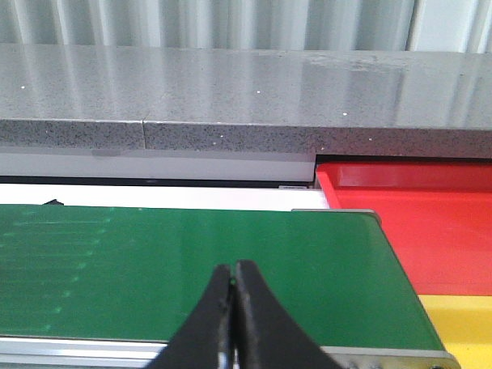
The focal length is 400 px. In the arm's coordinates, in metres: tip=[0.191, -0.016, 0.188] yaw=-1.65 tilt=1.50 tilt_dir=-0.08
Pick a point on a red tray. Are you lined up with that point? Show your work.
Red tray: at (419, 219)
Where the gripper would land if it went straight down: below the image
Offset right in the image ≈ 0.222 m
Offset up in the image ≈ 0.329 m
Image right, in the arm's axes = (cos(yaw), sin(yaw)) = (cos(-1.65), sin(-1.65)) = (-0.079, -0.997)
Image up, in the arm's axes = (-sin(yaw), cos(yaw)) = (0.997, -0.079)
Move = offset right · image right + offset up · image up = 0.222 · (-0.079, -0.997) + 0.329 · (0.997, -0.079) = (0.310, -0.247) m
Target = tip + move = (0.191, -0.016) + (0.310, -0.247) = (0.501, -0.263) m
Distance to move = √(0.310² + (-0.247)²) = 0.396 m
Lined up (within 0.02 m)? 0.396 ≥ 0.02, so no
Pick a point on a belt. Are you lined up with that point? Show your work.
Belt: at (137, 259)
Where the gripper would land if it went straight down: below the image
Offset right in the image ≈ -0.074 m
Offset up in the image ≈ 0.156 m
Image right, in the arm's axes = (cos(yaw), sin(yaw)) = (cos(-1.65), sin(-1.65)) = (-0.079, -0.997)
Image up, in the arm's axes = (-sin(yaw), cos(yaw)) = (0.997, -0.079)
Move = offset right · image right + offset up · image up = -0.074 · (-0.079, -0.997) + 0.156 · (0.997, -0.079) = (0.161, 0.061) m
Target = tip + move = (0.191, -0.016) + (0.161, 0.061) = (0.352, 0.045) m
Distance to move = √(0.161² + 0.061²) = 0.172 m
Lined up (within 0.02 m)? 0.172 ≥ 0.02, so no
